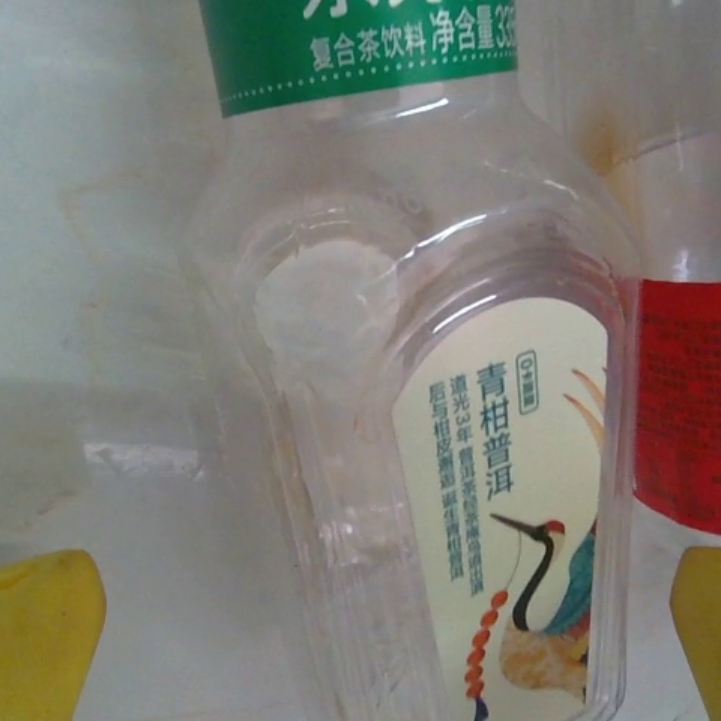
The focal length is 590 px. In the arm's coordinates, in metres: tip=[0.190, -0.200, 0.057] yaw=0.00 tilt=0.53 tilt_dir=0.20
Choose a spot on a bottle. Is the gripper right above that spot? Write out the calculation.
Bottle: at (484, 488)
Spot straight below the gripper: (386, 579)
Gap right in the picture: about 0.002 m
Gap up in the picture: about 0.026 m
Picture right, in the arm's axes = (cos(yaw), sin(yaw)) = (cos(0.00), sin(0.00)) = (1.000, 0.000)
Picture up, in the arm's axes = (-sin(yaw), cos(yaw)) = (0.000, 1.000)
Move = gap right * picture right + gap up * picture up = 0.002 * (1.000, 0.000) + 0.026 * (0.000, 1.000) = (0.002, 0.026) m
Goal = tip + move = (0.190, -0.200) + (0.002, 0.026) = (0.192, -0.174) m
Distance to move = sqrt(0.002^2 + 0.026^2) = 0.026 m
Lined up (within 0.02 m)? 0.026 >= 0.02, so no
